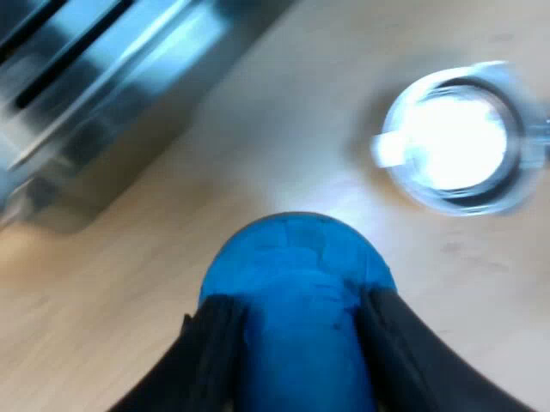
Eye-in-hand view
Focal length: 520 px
Which is the closer of the two, the spot at (x=506, y=278) or the blue tamper located at (x=296, y=257)?

blue tamper located at (x=296, y=257)

Need depth of the metal holder located at (x=451, y=137) from the camera. In inches, please. Number only.

9.1

Estimate, in the real 3D scene, the distance from the metal holder located at (x=451, y=137) to the blue tamper located at (x=296, y=257). In inches, please. Number only.

5.5

